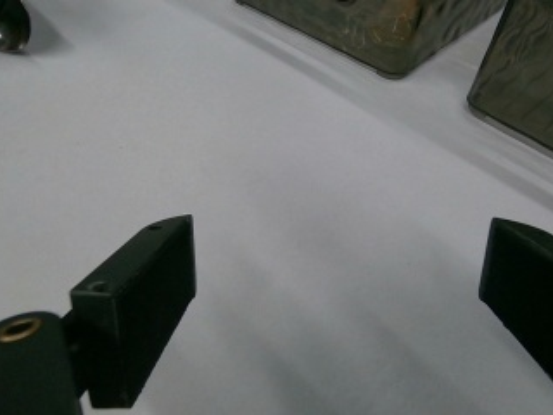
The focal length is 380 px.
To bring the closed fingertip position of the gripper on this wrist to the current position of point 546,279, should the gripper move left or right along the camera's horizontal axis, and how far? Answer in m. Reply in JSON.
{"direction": "right", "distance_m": 0.038}

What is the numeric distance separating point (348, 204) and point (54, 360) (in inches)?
4.93

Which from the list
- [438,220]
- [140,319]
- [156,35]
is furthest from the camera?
[156,35]

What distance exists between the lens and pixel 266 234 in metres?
0.154

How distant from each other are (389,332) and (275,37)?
196 mm

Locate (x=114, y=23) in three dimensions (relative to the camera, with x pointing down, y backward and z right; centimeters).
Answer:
(-12.7, -26.5, -11.1)

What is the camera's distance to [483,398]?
11.1 cm

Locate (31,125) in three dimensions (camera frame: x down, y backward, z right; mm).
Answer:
(-43, -205, -128)

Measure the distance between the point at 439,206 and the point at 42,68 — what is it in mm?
242

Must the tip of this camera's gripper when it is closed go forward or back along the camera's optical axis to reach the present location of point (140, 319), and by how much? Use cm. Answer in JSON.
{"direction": "back", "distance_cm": 4.3}

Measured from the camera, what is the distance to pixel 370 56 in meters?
0.209

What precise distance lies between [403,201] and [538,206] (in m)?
0.057

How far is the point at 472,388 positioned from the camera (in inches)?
4.45

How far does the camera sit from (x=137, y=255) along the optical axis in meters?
0.074

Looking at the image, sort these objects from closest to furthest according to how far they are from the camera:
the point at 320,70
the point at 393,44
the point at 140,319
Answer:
the point at 140,319 < the point at 393,44 < the point at 320,70

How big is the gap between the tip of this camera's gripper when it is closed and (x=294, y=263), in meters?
0.038

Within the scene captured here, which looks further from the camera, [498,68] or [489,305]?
[498,68]

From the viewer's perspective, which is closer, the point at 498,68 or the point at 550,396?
the point at 550,396

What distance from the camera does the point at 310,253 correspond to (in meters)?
0.147

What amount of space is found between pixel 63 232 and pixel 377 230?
0.427 feet

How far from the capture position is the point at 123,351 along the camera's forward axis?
0.210ft

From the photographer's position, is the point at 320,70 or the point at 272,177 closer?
the point at 272,177

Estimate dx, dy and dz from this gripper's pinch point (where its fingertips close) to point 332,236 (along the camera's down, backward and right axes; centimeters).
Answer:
(0.5, -3.9, 0.7)

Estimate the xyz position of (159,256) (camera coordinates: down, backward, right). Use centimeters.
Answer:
(1.0, -7.6, -2.3)

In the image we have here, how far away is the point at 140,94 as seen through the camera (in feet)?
0.706

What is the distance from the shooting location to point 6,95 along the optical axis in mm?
222
